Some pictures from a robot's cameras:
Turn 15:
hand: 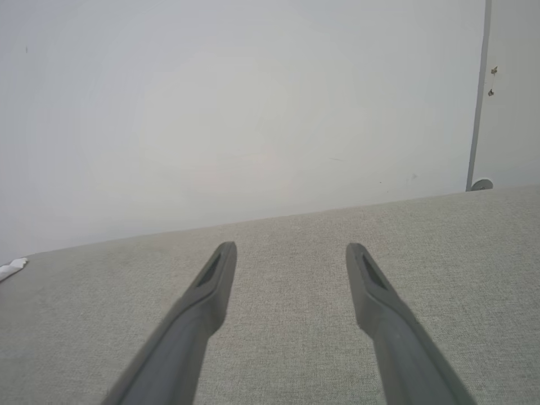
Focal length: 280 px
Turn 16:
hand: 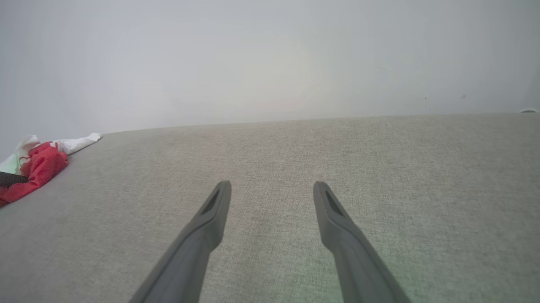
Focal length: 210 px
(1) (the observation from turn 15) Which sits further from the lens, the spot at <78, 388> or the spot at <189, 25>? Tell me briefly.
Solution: Probably the spot at <189, 25>.
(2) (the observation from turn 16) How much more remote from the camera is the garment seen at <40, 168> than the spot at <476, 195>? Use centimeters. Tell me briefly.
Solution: About 16.8 cm.
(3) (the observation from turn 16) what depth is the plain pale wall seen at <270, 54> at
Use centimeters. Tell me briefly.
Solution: 41.3 cm or so.
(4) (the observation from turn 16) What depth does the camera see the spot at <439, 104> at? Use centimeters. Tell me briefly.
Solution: The depth is 37.9 cm.
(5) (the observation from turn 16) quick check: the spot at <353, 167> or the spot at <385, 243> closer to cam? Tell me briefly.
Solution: It looks like the spot at <385, 243> is nearer.
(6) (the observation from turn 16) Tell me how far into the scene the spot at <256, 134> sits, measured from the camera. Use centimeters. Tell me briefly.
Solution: Around 29.0 cm.
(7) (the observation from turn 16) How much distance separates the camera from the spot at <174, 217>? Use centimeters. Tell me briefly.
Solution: Roughly 18.7 cm.
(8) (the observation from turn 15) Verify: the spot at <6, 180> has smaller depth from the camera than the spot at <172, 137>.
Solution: Nope
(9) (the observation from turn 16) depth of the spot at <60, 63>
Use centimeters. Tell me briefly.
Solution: Around 56.3 cm.
